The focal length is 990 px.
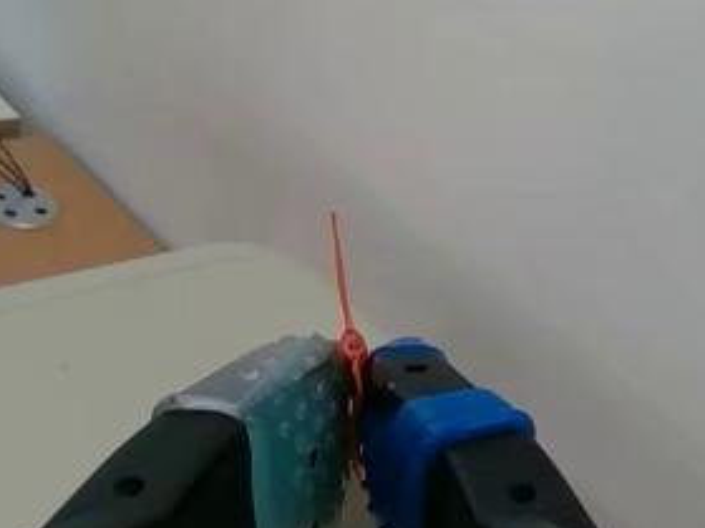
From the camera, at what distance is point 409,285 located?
81.9 centimetres

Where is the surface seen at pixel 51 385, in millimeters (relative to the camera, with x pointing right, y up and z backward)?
(-159, -66, -539)

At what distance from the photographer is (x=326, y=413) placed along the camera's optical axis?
0.406 feet

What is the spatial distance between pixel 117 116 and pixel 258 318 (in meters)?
0.488

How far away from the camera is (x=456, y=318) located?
0.790m

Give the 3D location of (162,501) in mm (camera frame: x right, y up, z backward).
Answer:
(-17, -21, -87)

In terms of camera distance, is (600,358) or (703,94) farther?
(600,358)

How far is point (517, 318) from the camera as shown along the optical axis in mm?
745

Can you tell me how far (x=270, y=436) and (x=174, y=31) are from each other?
0.890 m

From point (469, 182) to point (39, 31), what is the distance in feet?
1.922

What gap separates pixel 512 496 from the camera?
91 mm

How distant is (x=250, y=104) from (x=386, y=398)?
31.80 inches

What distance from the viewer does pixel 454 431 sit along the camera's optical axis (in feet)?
0.329

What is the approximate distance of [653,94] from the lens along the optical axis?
2.063 feet

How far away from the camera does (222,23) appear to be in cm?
90.4

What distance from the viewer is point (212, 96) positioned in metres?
0.937

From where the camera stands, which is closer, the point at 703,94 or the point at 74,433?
the point at 74,433

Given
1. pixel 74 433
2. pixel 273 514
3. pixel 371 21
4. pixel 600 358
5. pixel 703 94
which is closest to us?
pixel 273 514

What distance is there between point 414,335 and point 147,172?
0.366m

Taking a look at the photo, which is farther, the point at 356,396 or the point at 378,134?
the point at 378,134

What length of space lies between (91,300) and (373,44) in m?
0.317

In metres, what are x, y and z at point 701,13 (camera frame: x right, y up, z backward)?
(0.212, 0.152, -0.595)

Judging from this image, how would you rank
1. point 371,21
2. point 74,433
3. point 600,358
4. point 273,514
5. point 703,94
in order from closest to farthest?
1. point 273,514
2. point 74,433
3. point 703,94
4. point 600,358
5. point 371,21
